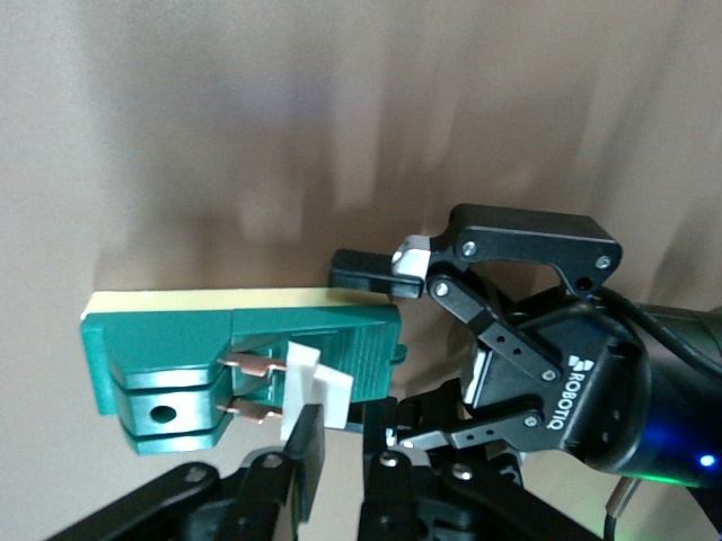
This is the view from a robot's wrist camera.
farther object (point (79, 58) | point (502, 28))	Point (502, 28).
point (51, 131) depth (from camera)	6 in.
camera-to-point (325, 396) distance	6 in.
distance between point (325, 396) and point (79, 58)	5 in.
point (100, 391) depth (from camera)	6 in.
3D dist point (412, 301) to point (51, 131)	6 in.
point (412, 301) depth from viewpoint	8 in.
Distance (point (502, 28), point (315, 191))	4 in.
